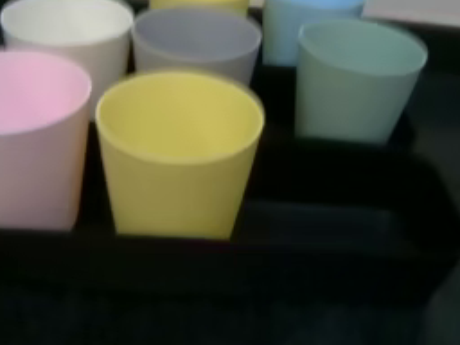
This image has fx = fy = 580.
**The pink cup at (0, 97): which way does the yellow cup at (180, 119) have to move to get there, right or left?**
left

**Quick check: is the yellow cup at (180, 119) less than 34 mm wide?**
No

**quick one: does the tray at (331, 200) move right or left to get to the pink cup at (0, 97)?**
left

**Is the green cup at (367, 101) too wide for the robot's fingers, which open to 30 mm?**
Yes

